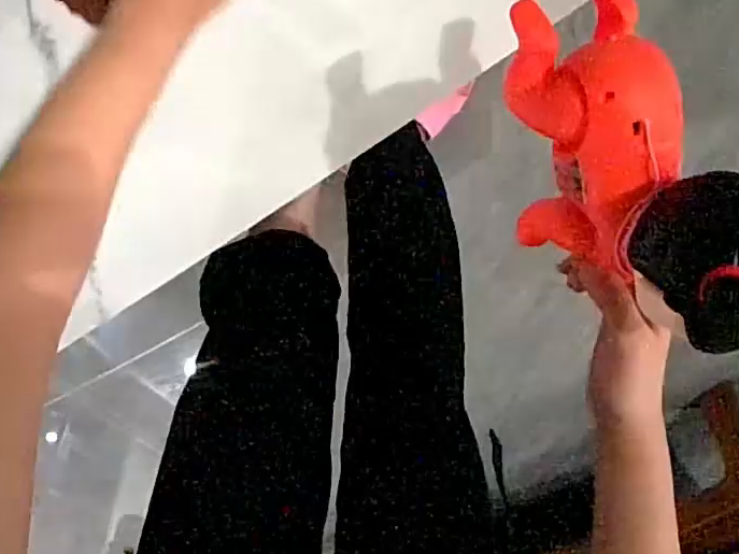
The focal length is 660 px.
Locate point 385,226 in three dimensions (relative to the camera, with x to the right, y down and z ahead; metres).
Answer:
(0.020, -0.061, 0.798)

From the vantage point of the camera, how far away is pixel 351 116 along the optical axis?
1.405 feet

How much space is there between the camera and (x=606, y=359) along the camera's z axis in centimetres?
33.3

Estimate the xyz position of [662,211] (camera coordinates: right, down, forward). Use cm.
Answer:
(12.4, -2.3, 25.9)

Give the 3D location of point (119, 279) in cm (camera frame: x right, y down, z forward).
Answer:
(-20.1, 0.6, 51.1)

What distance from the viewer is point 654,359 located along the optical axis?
318 millimetres

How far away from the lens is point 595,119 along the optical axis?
263 mm

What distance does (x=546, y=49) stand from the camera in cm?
27.1

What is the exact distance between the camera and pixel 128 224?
0.471 m

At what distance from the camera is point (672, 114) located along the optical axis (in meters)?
0.263

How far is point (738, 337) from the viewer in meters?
0.227

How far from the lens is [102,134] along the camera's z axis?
0.287 meters
